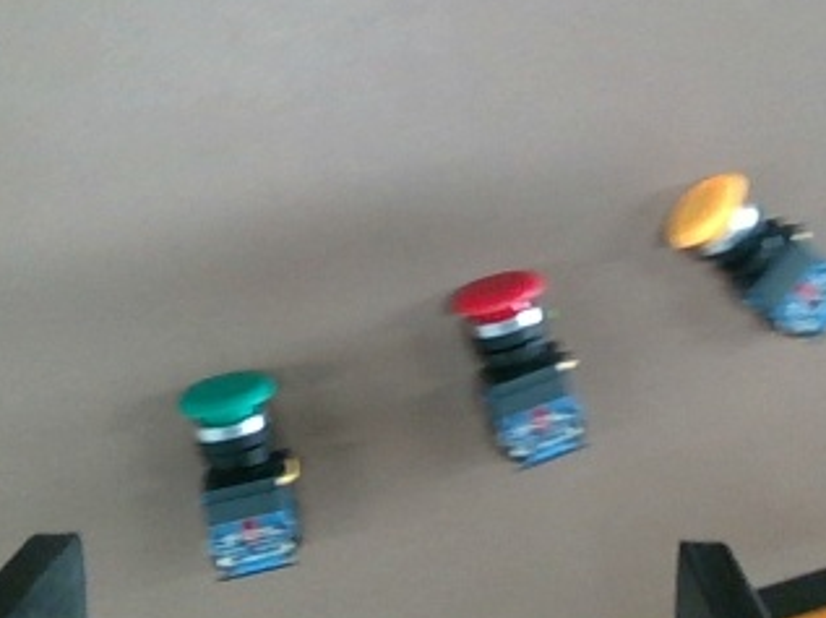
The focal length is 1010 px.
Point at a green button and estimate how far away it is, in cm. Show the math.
Pixel: (217, 402)
Edges: (181, 411), (274, 387)
Size in the image = √((274 - 181)² + (411 - 387)²) = 96 px
Real size ≈ 3.9 cm
Distance = focal length · real size / size in the image = 1010 · 3.9 / 96 = 41.0 cm
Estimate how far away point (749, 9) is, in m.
0.454
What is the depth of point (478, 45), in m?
0.437
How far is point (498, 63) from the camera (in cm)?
43.9
